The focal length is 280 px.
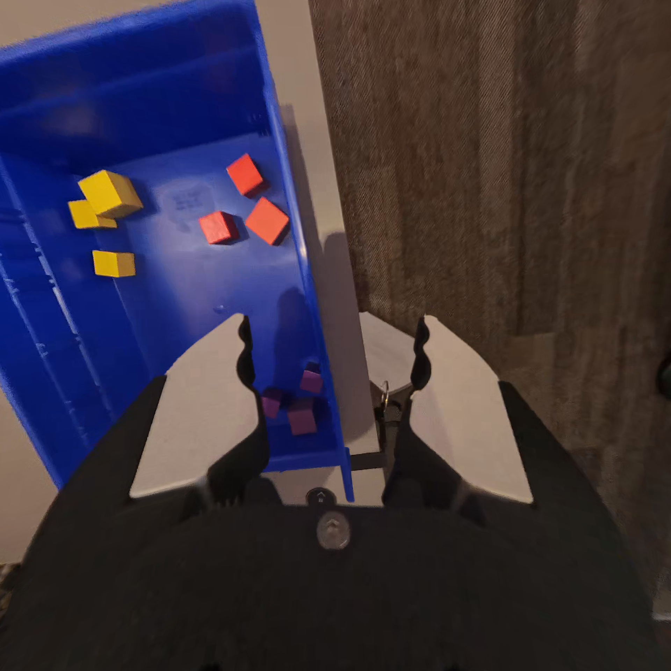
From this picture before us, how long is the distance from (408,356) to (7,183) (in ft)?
2.134

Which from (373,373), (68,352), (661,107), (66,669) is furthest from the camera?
(661,107)

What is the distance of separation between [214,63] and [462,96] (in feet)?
3.146

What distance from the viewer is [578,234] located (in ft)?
2.921

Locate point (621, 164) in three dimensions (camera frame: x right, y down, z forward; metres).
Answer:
(0.842, -0.504, 0.828)

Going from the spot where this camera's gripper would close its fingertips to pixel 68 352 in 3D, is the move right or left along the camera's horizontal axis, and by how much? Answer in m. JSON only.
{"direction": "left", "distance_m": 0.207}

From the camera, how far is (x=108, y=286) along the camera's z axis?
0.256m

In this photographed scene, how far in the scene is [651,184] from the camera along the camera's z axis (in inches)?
32.96

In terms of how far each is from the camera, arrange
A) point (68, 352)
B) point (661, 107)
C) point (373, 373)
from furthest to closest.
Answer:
1. point (661, 107)
2. point (373, 373)
3. point (68, 352)

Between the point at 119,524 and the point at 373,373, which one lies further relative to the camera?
the point at 373,373

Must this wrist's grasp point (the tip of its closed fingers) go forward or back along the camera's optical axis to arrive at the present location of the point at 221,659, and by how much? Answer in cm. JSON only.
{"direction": "back", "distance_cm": 10.7}

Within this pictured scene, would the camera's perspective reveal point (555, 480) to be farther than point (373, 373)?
No

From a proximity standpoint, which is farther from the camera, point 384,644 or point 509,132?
point 509,132

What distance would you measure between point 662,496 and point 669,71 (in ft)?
4.849

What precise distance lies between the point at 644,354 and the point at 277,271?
1.353m

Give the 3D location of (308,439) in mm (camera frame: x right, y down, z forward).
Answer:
(-26, 99, 268)

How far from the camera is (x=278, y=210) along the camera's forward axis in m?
0.212

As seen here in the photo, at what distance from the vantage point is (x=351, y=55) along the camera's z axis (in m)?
0.804

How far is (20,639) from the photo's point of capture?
0.040 metres

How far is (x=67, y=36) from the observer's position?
0.127 m

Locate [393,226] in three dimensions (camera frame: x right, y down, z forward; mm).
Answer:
(191, -359, 924)

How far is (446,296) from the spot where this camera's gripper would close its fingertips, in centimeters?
92.5

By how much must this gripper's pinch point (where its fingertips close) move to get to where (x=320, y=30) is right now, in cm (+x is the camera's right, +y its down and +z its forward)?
(-4.1, -84.9, 64.9)

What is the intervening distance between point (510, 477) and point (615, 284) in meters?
1.248

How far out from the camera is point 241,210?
23.8 cm

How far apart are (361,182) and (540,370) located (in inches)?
35.97

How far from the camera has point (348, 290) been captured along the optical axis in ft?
0.831
